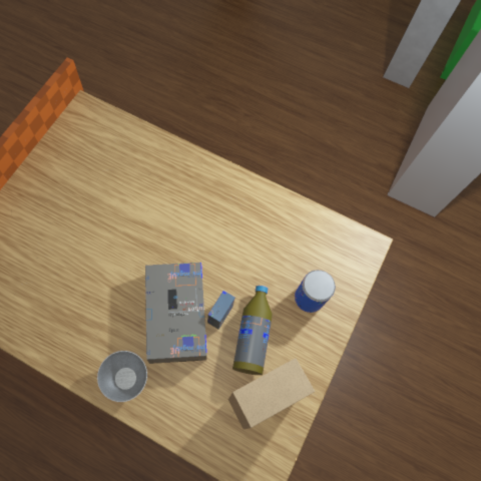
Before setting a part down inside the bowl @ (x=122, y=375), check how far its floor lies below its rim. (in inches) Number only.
2.0

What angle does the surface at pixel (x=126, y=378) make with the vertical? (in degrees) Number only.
90

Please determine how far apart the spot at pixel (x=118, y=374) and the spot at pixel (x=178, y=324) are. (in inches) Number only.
7.2

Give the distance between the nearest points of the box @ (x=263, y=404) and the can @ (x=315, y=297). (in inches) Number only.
5.9

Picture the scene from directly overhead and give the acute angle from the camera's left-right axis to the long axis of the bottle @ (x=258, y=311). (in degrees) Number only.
80

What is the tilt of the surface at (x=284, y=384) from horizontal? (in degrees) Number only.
0

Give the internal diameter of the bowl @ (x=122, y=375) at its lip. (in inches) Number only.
4.1

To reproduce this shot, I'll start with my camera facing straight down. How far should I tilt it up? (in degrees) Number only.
22

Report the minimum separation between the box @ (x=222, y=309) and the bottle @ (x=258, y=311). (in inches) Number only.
1.0

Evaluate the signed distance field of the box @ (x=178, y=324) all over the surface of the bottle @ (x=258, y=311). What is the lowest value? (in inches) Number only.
2.4

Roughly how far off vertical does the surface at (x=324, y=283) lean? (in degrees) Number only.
90

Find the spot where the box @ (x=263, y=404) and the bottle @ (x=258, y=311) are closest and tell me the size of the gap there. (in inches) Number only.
0.3

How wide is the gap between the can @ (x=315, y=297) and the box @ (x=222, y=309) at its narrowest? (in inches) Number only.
5.9

